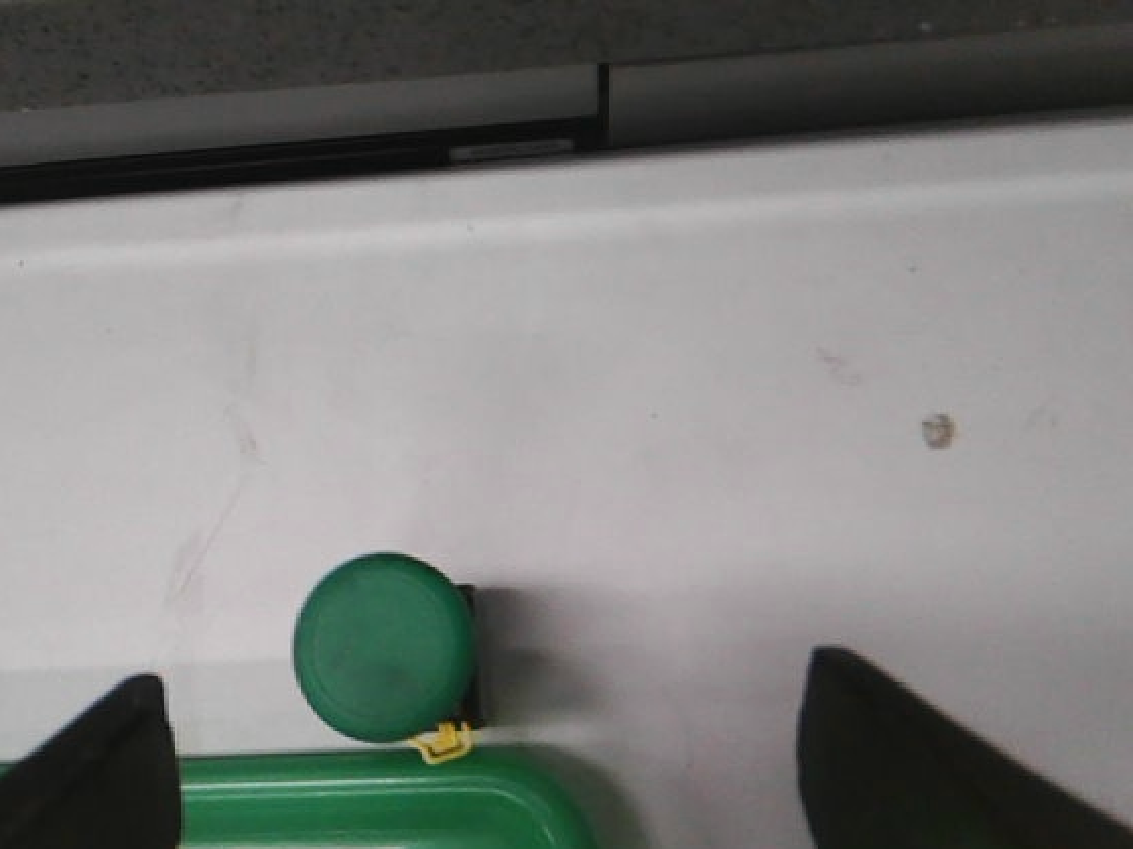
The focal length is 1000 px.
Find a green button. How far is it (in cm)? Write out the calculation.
Location: (386, 628)
Opposite edges: (384, 553), (384, 742)
Size in the image = 742 - 553 = 189 px
Actual size ~ 3.8 cm
Distance from the camera = focal length * actual size / size in the image = 1000 * 3.8 / 189 = 20.1 cm
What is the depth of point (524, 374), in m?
0.30
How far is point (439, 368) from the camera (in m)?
0.30
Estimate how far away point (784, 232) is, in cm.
30.3
